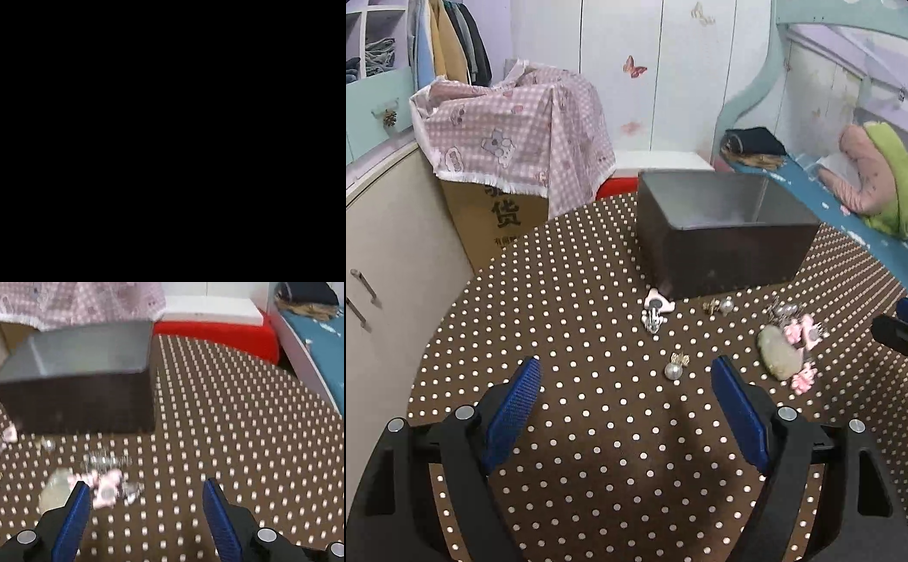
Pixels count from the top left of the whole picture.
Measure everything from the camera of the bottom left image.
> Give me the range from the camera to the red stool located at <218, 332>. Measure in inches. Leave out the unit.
47.4
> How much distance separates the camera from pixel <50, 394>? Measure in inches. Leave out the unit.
7.6
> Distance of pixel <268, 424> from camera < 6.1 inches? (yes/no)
no
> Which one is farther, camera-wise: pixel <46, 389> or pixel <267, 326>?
pixel <267, 326>
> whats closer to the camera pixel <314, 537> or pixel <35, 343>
pixel <314, 537>
